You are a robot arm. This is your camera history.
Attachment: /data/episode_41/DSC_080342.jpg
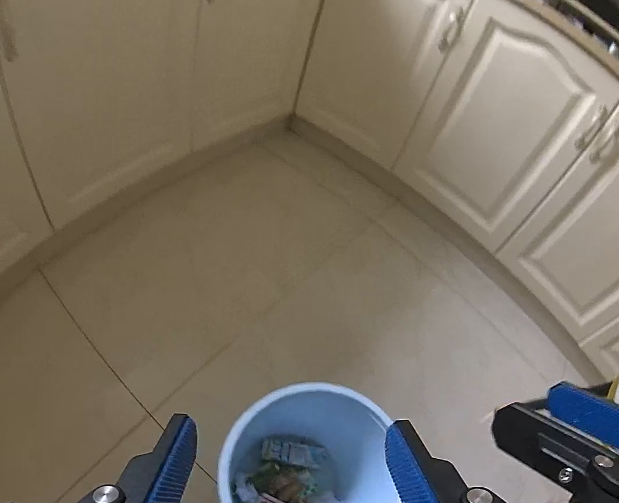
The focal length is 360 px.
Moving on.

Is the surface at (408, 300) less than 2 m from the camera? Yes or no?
Yes
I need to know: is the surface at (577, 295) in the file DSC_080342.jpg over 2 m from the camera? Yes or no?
No
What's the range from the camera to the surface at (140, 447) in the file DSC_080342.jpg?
0.567 m
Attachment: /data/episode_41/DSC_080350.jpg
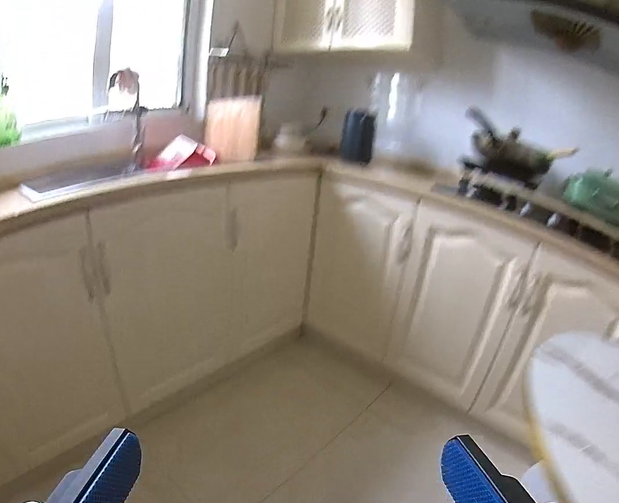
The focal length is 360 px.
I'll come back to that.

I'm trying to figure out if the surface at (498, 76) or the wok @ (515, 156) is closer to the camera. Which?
The wok @ (515, 156)
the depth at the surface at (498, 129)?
1.541 m
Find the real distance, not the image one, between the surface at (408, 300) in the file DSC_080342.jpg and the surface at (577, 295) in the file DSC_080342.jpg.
0.539 m
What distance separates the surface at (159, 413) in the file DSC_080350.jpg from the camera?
1.114 m
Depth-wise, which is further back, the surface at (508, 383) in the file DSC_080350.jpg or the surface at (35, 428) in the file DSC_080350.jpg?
The surface at (508, 383) in the file DSC_080350.jpg
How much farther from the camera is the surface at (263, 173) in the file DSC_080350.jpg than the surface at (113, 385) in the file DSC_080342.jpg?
0.620 m
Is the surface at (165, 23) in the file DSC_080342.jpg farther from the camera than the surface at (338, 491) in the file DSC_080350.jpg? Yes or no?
No
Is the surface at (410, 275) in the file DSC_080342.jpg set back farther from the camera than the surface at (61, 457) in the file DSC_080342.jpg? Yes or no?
Yes
